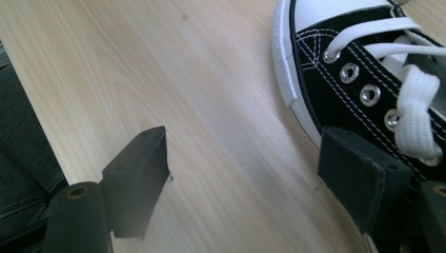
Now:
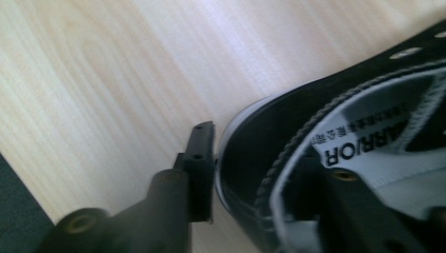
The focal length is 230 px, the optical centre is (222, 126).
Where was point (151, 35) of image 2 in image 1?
[231, 167]
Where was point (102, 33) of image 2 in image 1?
[193, 166]
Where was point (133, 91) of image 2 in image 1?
[216, 214]
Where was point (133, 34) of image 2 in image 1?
[216, 166]
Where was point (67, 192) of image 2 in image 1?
out of view
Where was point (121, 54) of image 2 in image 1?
[207, 183]
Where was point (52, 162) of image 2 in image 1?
out of view
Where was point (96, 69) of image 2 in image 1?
[187, 196]
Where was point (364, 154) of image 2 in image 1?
out of view
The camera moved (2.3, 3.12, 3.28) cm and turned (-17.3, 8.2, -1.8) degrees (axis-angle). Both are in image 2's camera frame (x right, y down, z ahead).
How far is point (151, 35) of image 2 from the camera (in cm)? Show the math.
Match in image 1: (231, 167)
Lens distortion: small
Without the rotation = (231, 167) rotated by (17.3, -8.2, 1.8) degrees = (198, 97)
Disparity in y = 97 − 35 = 62 px
Pixels from centre = 97 − 126 = -29 px
Depth = (focal length × move down − pixels from centre × move ahead) / disparity = (230 × 3.12 − (-29) × 3.28) / 62 = (717.6 − (-95.12)) / 62 = 812.72 / 62 = 13.1 cm
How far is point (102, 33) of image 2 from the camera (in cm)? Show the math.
Match in image 1: (193, 166)
Lens distortion: small
Without the rotation = (193, 166) rotated by (17.3, -8.2, 1.8) degrees = (159, 95)
Disparity in y = 95 − 33 = 62 px
Pixels from centre = 95 − 126 = -31 px
Depth = (focal length × move down − pixels from centre × move ahead) / disparity = (230 × 3.12 − (-31) × 3.28) / 62 = (717.6 − (-101.68)) / 62 = 819.28 / 62 = 13.2 cm
